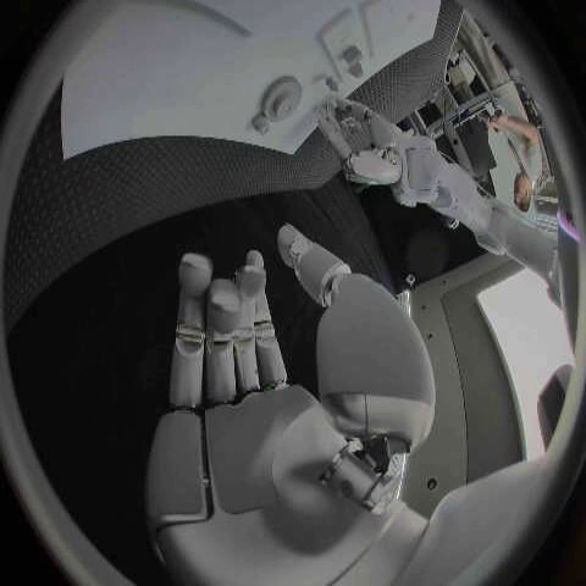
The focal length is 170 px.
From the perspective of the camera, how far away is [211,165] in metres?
0.21

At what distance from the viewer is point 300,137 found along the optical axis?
0.28 metres

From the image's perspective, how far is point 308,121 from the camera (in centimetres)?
24.6

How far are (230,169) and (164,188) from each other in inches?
4.64

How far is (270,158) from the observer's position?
296 mm

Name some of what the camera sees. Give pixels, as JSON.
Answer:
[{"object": "board", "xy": [184, 73]}, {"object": "disc", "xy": [283, 97]}]

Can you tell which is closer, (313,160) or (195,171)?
(195,171)

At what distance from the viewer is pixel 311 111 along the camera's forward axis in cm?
22.4

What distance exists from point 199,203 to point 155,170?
0.12 metres

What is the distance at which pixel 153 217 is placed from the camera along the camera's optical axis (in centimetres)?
19.9

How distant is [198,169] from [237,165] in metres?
0.08

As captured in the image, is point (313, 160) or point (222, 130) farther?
point (313, 160)

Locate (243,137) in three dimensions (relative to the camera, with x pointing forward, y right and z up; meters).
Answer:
(0.198, -0.068, 0.185)

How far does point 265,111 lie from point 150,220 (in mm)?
219

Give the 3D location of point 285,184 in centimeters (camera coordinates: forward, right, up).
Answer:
(46.4, -1.2, 26.3)

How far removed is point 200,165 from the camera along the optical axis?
0.19 m

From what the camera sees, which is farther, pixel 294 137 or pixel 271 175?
pixel 271 175

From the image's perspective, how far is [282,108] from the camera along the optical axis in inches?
6.54
